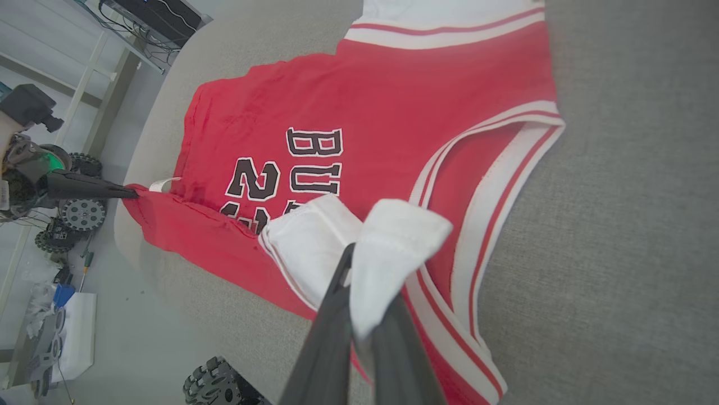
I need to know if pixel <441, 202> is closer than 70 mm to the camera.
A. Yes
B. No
B.
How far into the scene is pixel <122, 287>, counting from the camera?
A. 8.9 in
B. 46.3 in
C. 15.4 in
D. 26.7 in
B.
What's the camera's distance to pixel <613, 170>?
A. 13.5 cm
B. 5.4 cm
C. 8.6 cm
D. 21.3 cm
A.
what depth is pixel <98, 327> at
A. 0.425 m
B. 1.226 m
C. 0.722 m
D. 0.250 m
B.
